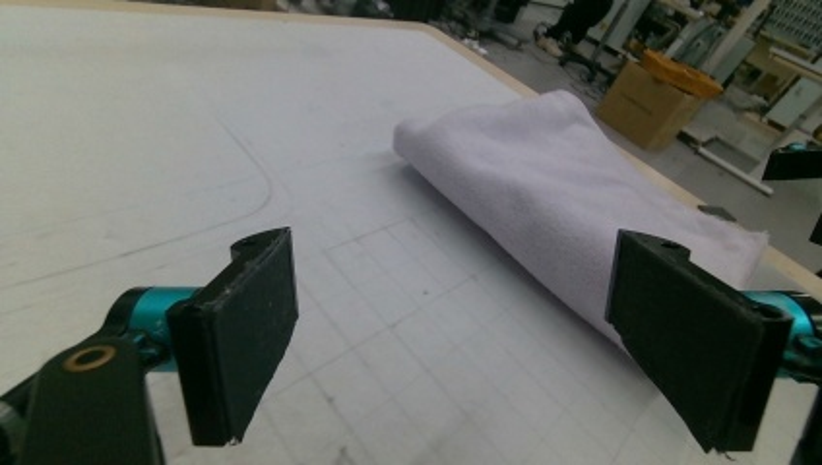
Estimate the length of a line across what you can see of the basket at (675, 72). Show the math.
Actual size ~ 45.5 cm
Opposite edges: (641, 58), (717, 92)
Apparent size = sqrt((717 - 641)**2 + (92 - 58)**2) = 83 px
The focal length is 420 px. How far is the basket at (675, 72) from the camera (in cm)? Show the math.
Depth = focal length * actual size / apparent size = 420 * 45.5 / 83 = 230.2 cm
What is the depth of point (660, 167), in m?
2.333
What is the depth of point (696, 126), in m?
3.006
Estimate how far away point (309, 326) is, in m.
0.161
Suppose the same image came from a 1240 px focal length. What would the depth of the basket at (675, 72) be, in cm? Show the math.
Depth = focal length * actual size / apparent size = 1240 * 45.5 / 83 = 679.8 cm
